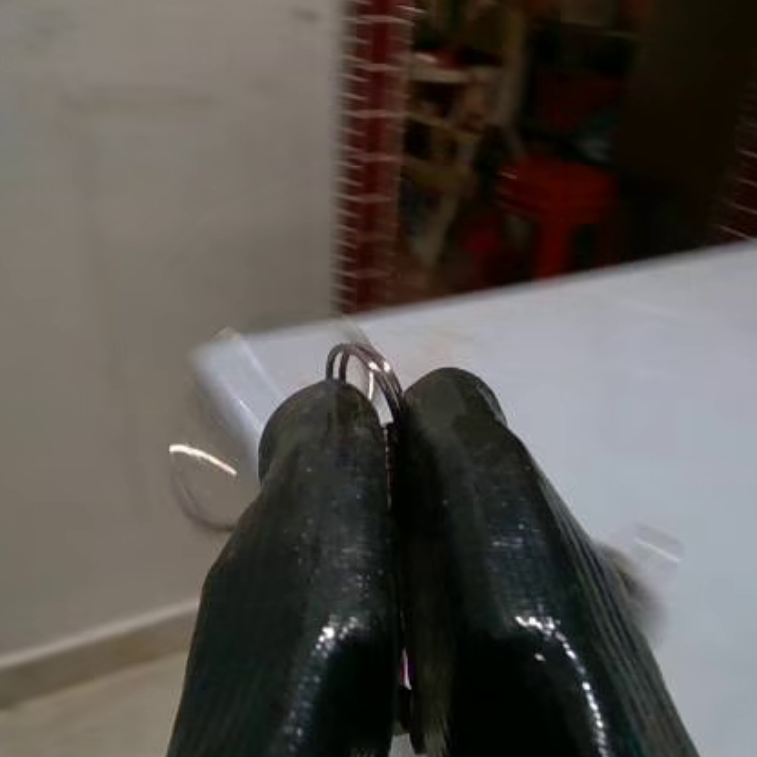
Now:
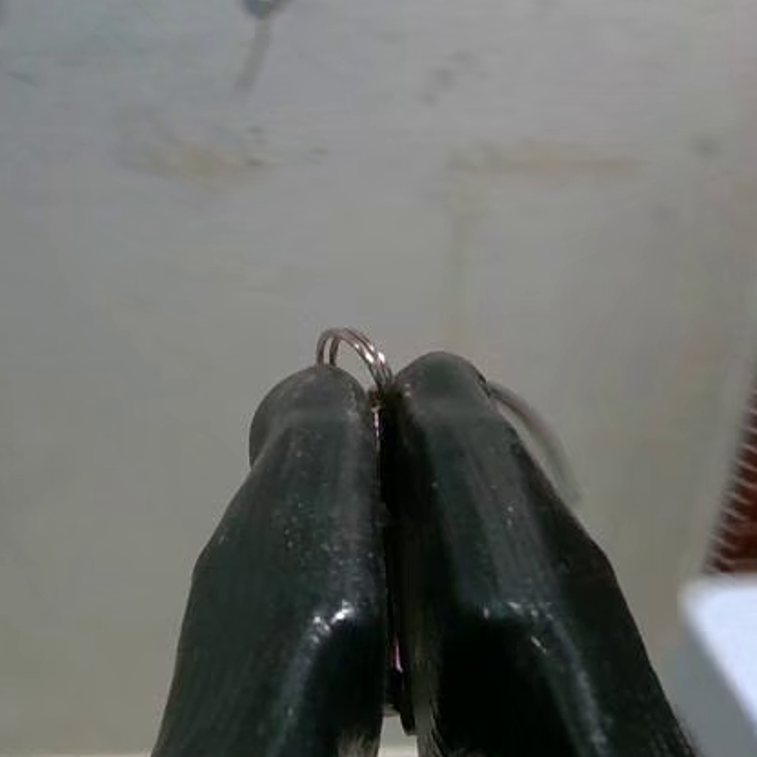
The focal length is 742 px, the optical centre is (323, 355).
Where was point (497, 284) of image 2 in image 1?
[123, 203]
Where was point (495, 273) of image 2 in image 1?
[120, 194]
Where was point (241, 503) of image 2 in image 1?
on the gripper
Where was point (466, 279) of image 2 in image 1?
[96, 200]
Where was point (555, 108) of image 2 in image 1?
[143, 57]
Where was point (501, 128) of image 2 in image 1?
[102, 74]
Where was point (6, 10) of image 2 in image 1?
out of view
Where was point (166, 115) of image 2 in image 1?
out of view
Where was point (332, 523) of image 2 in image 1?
on the gripper
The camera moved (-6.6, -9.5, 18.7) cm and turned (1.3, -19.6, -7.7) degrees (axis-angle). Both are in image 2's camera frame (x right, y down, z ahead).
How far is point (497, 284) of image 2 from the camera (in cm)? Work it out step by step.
In image 1: (123, 203)
Lens distortion: small
Corrected for the turn = (123, 203) rotated by (-1.3, 19.6, 7.7) degrees = (401, 217)
Parallax in x = 401 - 497 = -96 px
Pixels from centre = 401 - 323 = 78 px
Depth = (focal length * move right - pixels from centre * move ahead) / parallax = (742 * (-6.6) - 78 * 18.7) / (-96) = (-4897.2 - 1458.6) / (-96) = -6355.8 / (-96) = 66.2 cm
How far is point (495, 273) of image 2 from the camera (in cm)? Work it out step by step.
In image 1: (120, 194)
Lens distortion: small
Corrected for the turn = (120, 194) rotated by (-1.3, 19.6, 7.7) degrees = (400, 208)
Parallax in x = 400 - 495 = -95 px
Pixels from centre = 400 - 323 = 77 px
Depth = (focal length * move right - pixels from centre * move ahead) / parallax = (742 * (-6.6) - 77 * 18.7) / (-95) = (-4897.2 - 1439.9) / (-95) = -6337.1 / (-95) = 66.7 cm
